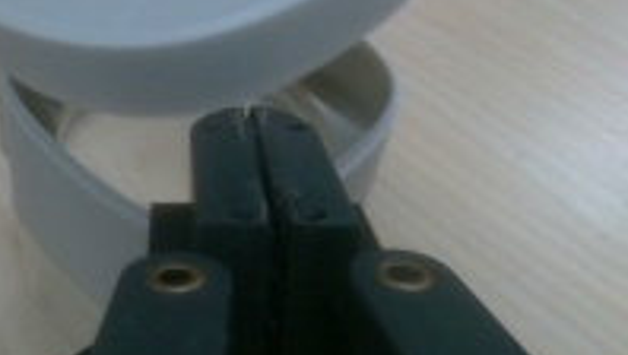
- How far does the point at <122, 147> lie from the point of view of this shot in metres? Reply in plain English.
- The distance between the lens and the point at <122, 147> is 0.259 m.
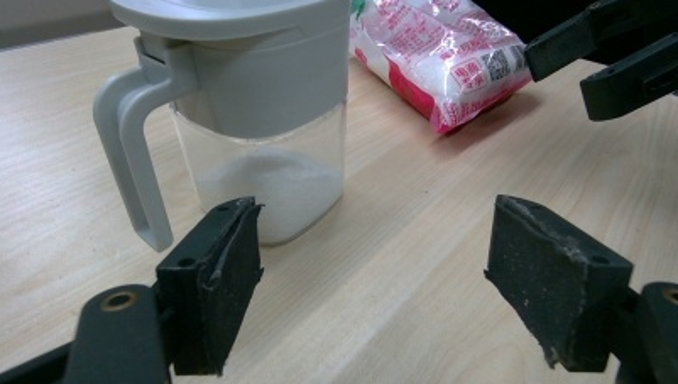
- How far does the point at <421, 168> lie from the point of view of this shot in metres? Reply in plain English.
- The distance between the lens and the point at <421, 168> is 0.253 m.
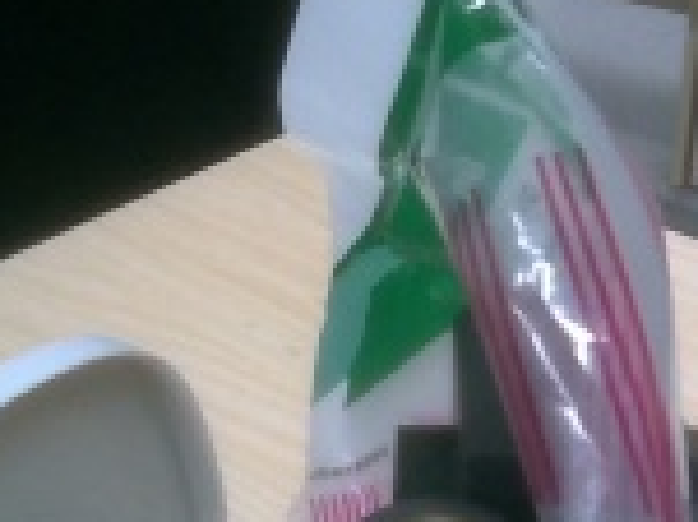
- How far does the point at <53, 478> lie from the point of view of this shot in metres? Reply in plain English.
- The distance between the lens and the point at <53, 478> is 0.182 m.
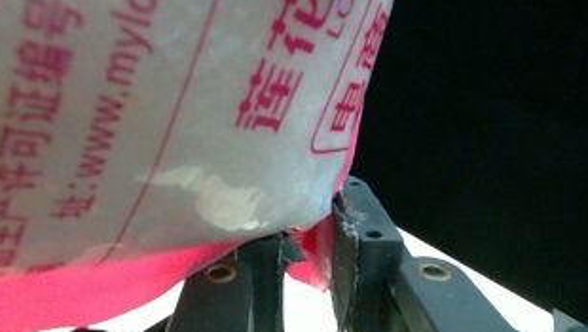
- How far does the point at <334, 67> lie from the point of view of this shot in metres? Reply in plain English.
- The distance between the lens and the point at <334, 67> is 0.064 m.
